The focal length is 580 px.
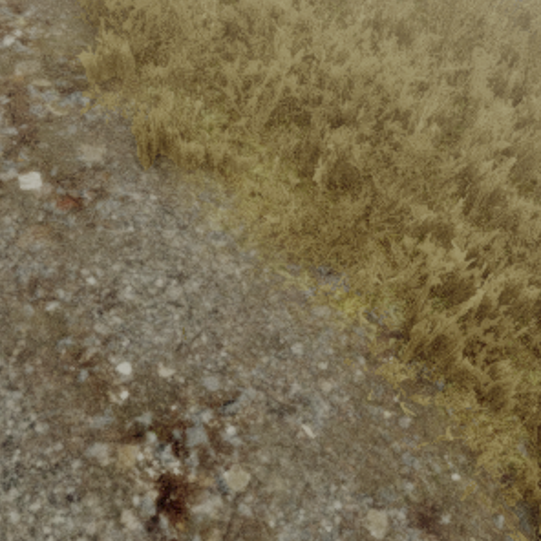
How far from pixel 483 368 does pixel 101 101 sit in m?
3.07

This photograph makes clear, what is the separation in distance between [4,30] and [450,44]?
11.8ft

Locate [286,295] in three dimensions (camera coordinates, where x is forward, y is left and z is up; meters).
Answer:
(3.57, -0.08, -0.16)

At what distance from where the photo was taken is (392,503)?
9.70 ft

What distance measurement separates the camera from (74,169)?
149 inches

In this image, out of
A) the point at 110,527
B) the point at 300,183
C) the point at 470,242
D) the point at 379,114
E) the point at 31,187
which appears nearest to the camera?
the point at 110,527

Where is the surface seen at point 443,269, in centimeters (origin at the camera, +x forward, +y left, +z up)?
(375, -106, -1)

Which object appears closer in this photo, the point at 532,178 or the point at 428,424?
the point at 428,424

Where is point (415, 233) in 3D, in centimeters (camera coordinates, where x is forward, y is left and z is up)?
(404, -96, 23)

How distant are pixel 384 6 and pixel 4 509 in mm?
4890

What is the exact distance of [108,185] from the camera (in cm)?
377

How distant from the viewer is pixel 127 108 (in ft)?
13.8

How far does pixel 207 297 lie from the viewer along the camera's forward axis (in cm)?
344

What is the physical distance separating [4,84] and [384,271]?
292cm

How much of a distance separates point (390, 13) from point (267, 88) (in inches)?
63.2

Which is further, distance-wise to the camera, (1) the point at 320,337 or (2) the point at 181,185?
(2) the point at 181,185

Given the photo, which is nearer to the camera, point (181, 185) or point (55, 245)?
point (55, 245)

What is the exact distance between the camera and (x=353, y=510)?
2890 millimetres

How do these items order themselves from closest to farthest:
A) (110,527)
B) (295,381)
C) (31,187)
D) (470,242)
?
(110,527), (295,381), (31,187), (470,242)

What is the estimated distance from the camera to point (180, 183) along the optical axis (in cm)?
391

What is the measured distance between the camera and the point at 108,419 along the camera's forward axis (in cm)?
288

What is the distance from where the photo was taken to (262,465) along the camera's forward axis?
9.58 ft

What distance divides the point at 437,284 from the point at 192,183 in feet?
5.64
